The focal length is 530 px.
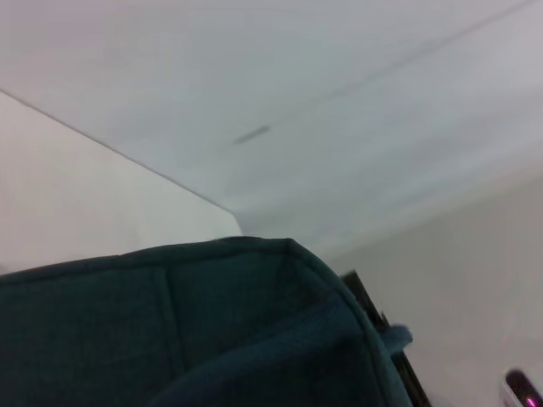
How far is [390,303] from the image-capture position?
150.6 cm

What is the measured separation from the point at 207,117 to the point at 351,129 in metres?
0.22

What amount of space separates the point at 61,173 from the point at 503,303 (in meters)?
1.33

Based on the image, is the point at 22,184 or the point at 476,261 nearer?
the point at 22,184

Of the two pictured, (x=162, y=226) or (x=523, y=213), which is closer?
(x=162, y=226)

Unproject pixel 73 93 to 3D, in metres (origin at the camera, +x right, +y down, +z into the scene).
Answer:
(-0.162, -0.090, 0.440)

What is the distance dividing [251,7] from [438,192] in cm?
89.7

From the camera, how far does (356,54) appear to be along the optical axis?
1.693 feet

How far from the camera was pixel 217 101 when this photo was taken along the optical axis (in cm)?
51.8

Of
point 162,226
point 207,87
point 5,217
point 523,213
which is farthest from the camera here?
point 523,213

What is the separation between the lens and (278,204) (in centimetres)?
89.7

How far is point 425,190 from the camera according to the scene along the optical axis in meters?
1.14

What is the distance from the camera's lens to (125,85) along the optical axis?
450mm

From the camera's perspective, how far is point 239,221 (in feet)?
3.03

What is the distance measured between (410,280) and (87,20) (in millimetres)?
1301

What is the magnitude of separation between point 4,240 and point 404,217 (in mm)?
1116

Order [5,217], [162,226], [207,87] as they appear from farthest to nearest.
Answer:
1. [162,226]
2. [207,87]
3. [5,217]

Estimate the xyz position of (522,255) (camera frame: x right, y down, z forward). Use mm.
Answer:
(686, 143, 1481)

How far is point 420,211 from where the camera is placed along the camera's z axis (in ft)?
4.42

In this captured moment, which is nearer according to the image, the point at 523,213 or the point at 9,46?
the point at 9,46

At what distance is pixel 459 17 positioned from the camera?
1.687 ft

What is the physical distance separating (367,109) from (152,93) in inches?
10.97

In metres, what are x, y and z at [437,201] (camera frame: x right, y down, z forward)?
(0.400, -0.005, 1.301)
